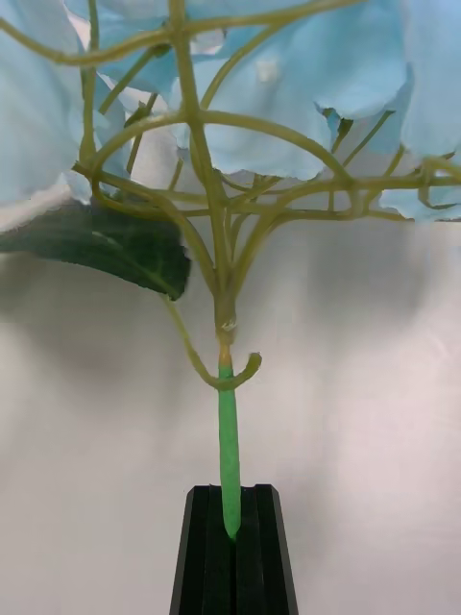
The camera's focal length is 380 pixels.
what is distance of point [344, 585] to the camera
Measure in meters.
0.135 m
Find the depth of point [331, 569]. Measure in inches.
5.3 in
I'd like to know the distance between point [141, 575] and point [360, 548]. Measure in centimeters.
8.3 cm
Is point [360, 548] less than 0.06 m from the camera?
No
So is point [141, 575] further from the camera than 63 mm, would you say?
Yes
